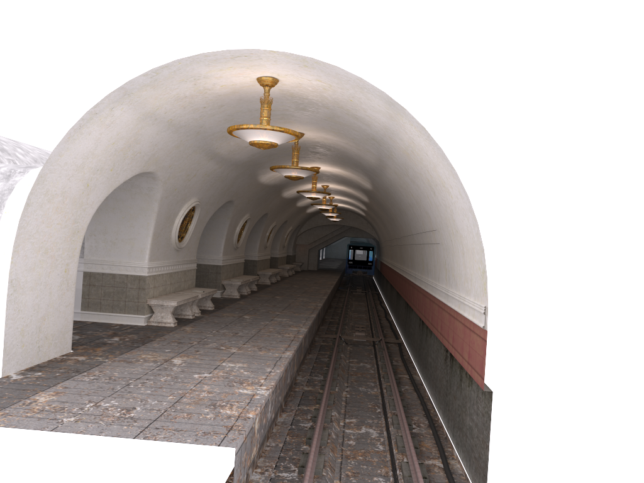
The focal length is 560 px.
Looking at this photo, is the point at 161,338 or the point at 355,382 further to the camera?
the point at 355,382

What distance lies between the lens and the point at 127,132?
772 centimetres

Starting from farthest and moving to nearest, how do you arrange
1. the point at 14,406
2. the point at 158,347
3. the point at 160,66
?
the point at 158,347, the point at 160,66, the point at 14,406

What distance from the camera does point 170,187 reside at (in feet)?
35.1

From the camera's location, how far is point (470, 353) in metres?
7.04

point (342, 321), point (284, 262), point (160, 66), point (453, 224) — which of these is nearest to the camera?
point (160, 66)

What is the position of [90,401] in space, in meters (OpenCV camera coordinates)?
(-2.45, 1.69, 5.89)

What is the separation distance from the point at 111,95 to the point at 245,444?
4.27 metres

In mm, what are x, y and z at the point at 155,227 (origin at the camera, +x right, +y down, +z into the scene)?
(-3273, -277, 10931)

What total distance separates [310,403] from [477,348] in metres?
4.16

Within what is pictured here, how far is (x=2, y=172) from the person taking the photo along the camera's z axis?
355 inches

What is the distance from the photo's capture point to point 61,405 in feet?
18.7

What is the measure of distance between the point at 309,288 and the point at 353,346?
5908 mm

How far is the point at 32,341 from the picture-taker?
7182 millimetres

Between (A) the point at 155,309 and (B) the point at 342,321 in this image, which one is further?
(B) the point at 342,321

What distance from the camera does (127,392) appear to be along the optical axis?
632cm

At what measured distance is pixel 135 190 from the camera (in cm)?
1039

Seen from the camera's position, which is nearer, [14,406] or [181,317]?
[14,406]

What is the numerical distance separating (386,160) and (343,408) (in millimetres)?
4589

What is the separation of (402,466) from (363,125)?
16.3 feet

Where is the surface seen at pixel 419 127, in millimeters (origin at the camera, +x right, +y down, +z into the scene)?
(1130, -1327, 6485)

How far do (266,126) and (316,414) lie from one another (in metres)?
4.71

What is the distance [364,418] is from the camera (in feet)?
31.6
